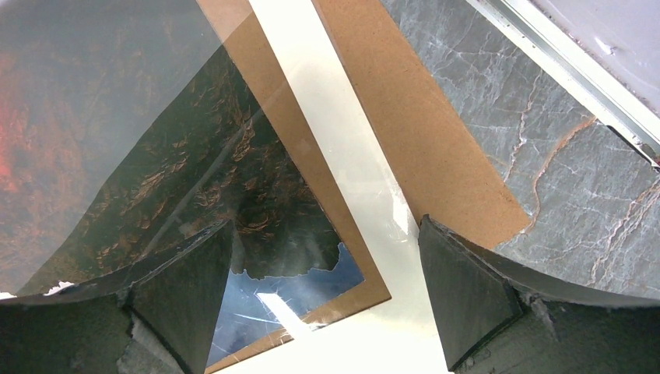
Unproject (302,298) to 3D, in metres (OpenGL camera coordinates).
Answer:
(-0.013, -0.053, -0.164)

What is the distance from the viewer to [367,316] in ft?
0.530

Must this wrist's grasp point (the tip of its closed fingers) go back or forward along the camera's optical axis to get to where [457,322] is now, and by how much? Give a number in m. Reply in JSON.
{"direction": "back", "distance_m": 0.045}

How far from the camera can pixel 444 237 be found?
4.62 inches

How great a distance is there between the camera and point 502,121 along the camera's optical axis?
0.486 ft

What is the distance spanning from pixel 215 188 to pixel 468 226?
121mm

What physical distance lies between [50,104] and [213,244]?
0.129 metres

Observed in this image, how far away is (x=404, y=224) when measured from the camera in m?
0.155

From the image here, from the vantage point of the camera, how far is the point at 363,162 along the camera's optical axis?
0.154 m

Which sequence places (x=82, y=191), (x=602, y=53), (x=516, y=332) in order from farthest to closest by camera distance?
(x=82, y=191) > (x=602, y=53) > (x=516, y=332)

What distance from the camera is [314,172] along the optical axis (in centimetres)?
15.7

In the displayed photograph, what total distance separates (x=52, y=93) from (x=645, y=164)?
28.2 centimetres

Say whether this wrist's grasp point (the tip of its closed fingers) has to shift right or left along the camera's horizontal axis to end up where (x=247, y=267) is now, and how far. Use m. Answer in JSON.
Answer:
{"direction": "left", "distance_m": 0.038}

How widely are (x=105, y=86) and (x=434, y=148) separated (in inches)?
6.45

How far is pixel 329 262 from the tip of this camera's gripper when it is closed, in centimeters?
2.1

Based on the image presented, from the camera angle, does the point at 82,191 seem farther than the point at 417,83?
Yes

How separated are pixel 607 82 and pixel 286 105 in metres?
0.140

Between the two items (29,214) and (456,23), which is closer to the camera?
(456,23)

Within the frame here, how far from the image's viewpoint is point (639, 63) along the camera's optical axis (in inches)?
5.52

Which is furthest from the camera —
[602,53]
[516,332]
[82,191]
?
[82,191]

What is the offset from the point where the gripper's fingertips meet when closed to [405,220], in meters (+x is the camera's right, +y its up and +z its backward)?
(0.037, 0.002, -0.006)

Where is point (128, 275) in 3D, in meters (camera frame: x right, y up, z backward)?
(-0.051, -0.022, -0.085)

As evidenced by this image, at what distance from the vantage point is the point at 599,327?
1.98 inches

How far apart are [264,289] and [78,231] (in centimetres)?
10.4

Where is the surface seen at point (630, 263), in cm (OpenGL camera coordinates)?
(13.4, -3.3, -14.8)

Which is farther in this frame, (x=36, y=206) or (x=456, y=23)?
(x=36, y=206)

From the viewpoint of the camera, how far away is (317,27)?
0.153m
